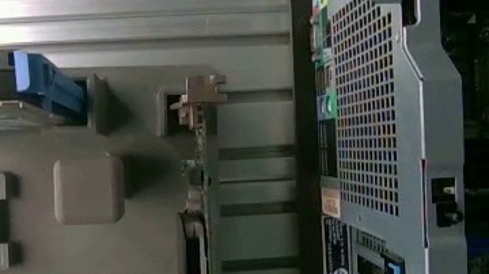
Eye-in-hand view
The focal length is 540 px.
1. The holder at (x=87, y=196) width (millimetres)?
30
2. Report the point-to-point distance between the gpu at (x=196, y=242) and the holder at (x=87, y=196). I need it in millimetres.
86
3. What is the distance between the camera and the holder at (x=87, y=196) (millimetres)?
232
